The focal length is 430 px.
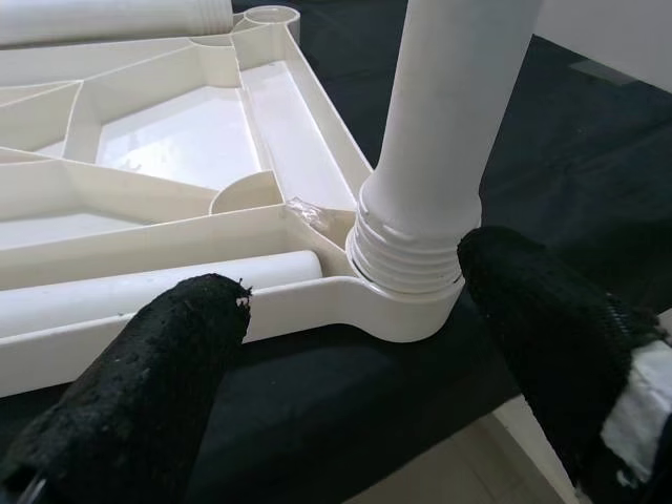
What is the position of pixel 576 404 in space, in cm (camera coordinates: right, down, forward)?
(3.6, 2.3, 6.6)

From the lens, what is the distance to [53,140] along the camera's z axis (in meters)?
0.29

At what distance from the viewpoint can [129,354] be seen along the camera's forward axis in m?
0.07

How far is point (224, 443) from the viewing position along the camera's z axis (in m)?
0.16

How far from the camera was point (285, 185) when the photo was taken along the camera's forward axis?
0.27 metres

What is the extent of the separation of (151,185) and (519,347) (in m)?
0.21

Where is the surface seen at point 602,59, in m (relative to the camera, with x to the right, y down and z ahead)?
(0.260, -0.193, 0.424)

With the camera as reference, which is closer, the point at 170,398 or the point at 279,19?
the point at 170,398

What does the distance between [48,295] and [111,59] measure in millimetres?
257

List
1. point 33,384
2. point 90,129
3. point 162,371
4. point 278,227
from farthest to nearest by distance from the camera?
1. point 90,129
2. point 278,227
3. point 33,384
4. point 162,371

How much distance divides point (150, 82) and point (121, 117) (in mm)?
35

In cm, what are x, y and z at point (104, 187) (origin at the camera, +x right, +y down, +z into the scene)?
(-13.4, -3.8, 24.2)

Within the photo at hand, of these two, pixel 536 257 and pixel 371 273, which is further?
pixel 371 273

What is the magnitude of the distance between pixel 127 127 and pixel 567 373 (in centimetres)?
32.5

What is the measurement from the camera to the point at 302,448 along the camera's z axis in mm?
179

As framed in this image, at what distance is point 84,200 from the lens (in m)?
0.25

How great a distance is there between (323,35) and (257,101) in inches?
5.91

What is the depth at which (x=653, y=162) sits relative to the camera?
0.29 meters

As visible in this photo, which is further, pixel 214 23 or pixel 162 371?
pixel 214 23

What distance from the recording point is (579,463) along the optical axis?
0.07 meters

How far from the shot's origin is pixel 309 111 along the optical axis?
0.33 m

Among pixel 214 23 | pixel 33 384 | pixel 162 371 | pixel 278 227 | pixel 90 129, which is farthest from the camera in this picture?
pixel 214 23

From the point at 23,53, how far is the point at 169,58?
10.3 cm
